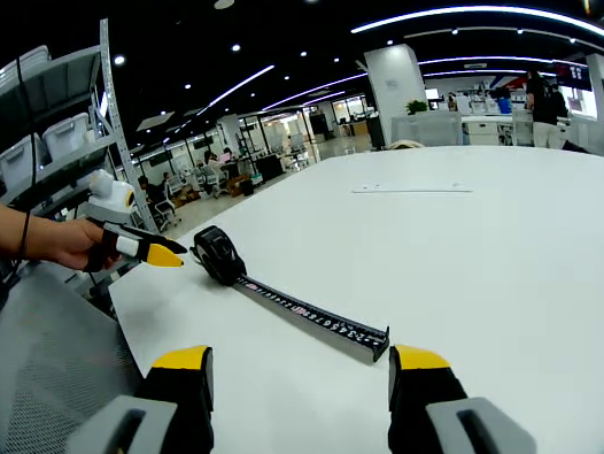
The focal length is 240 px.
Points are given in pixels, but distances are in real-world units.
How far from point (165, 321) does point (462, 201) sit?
55.0cm

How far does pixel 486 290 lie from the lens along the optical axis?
0.20 meters

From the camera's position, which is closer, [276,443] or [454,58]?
[276,443]

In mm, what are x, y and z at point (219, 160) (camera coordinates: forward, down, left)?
(5121, -1507, 1838)

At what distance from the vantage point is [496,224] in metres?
0.29

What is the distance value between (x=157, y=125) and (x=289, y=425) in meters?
6.26

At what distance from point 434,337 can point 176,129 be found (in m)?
6.32

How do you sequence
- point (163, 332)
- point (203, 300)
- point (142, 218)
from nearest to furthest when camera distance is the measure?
point (163, 332)
point (203, 300)
point (142, 218)

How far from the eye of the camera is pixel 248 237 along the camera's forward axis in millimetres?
524

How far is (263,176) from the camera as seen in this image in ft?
14.72

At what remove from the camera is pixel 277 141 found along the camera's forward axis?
546.0 cm

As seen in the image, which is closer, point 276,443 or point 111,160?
point 276,443

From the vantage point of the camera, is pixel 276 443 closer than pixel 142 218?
Yes

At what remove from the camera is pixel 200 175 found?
506.3cm

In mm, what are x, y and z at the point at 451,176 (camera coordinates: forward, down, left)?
(521, -131, -376)

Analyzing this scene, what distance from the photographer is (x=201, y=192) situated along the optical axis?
5066 mm

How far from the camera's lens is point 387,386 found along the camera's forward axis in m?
0.15

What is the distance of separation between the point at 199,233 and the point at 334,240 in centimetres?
21.9

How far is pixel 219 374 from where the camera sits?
0.20 m

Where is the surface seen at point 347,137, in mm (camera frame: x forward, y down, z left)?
(5369, -2102, -1056)

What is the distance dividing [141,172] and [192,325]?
5864 millimetres

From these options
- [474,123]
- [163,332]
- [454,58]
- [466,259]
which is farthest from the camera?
[454,58]

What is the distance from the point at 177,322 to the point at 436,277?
346mm
